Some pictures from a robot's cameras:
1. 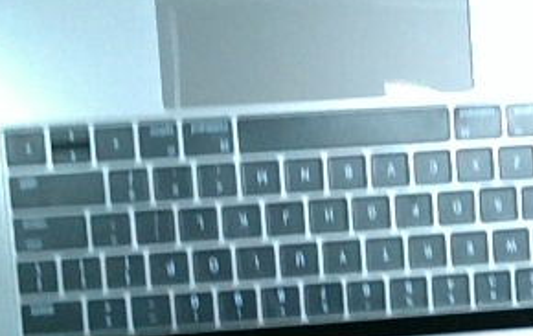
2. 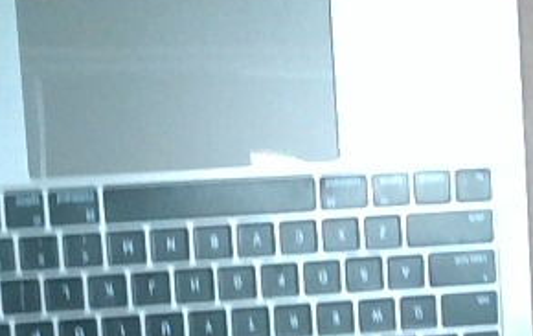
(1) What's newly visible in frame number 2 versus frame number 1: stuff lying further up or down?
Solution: up
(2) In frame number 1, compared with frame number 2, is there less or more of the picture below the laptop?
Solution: more
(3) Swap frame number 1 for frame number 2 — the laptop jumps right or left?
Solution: left
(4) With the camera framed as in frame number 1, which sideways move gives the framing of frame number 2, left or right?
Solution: right
